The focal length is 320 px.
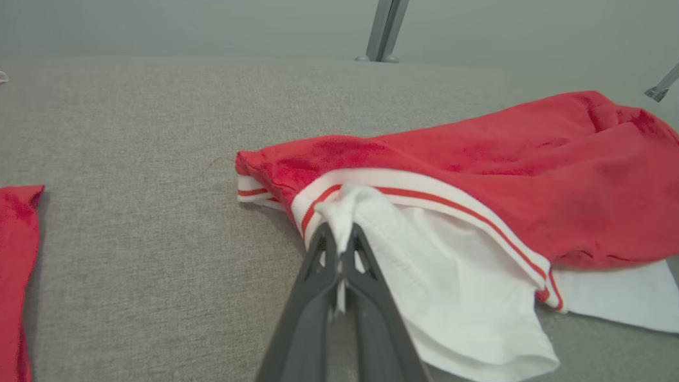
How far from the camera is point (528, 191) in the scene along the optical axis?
17.1 centimetres

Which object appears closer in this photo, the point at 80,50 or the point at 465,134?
the point at 465,134

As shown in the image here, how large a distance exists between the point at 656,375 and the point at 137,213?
0.329m

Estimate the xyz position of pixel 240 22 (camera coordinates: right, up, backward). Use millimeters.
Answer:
(-173, 293, -548)

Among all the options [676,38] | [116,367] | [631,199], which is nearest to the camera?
[116,367]

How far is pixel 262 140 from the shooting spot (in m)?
0.242

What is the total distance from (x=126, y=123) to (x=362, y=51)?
20.92 inches

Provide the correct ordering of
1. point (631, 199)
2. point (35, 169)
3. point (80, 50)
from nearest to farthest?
point (35, 169), point (631, 199), point (80, 50)

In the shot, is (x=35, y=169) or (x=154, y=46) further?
(x=154, y=46)

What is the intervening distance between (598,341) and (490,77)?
335 mm

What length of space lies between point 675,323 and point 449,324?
205mm

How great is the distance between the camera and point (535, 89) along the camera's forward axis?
1.359 ft

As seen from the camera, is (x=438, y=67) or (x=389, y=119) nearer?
(x=389, y=119)

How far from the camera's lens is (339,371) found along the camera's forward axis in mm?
149

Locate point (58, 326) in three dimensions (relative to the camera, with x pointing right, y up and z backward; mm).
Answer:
(-128, -62, -142)

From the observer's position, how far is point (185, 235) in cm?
18.0

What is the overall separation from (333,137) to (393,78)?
0.720 ft

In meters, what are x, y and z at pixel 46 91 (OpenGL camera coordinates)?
(-0.239, 0.081, -0.252)

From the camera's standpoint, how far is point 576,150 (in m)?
0.235

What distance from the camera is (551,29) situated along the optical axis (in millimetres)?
740

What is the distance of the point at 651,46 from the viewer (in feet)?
2.841

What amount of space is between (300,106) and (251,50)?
0.383m

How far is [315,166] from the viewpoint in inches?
6.64
